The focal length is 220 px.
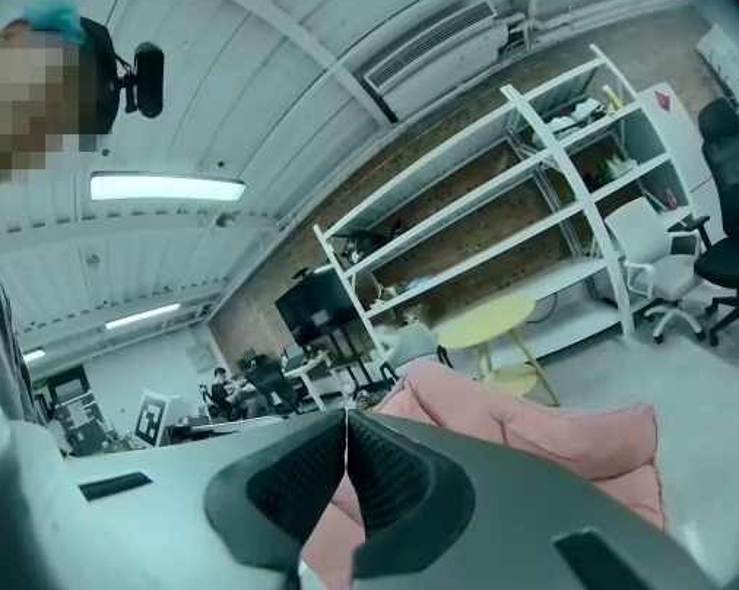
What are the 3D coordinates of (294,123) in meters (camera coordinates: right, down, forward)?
(-0.675, -1.644, 1.740)

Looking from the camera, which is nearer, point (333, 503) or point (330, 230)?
point (333, 503)

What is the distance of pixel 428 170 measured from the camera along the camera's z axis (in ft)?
5.76

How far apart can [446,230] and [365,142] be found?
4.425 ft

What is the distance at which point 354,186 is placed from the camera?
2515 millimetres

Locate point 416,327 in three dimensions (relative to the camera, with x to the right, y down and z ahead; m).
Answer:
(0.384, 0.262, 1.754)

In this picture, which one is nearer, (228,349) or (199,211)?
(199,211)

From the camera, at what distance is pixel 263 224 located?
9.437 ft

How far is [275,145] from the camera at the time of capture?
6.127 ft

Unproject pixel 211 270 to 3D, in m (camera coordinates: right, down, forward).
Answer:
(-2.836, -0.469, 3.401)

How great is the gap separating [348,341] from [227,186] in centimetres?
207.8

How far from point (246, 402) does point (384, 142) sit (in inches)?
171.19

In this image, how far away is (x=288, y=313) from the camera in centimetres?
280.9

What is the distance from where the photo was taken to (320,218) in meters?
2.81

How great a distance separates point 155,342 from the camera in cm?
365.2

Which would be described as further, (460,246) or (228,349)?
(228,349)

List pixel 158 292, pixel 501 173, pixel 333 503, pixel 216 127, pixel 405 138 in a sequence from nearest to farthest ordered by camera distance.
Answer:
pixel 333 503
pixel 216 127
pixel 501 173
pixel 405 138
pixel 158 292

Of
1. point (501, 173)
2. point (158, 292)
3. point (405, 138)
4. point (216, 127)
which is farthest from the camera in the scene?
point (158, 292)

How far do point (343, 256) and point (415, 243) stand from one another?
793 millimetres

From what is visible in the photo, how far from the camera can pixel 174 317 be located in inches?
150.52

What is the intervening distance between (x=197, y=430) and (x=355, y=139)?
3.01 meters

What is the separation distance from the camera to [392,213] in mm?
2379

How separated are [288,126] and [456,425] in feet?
8.22
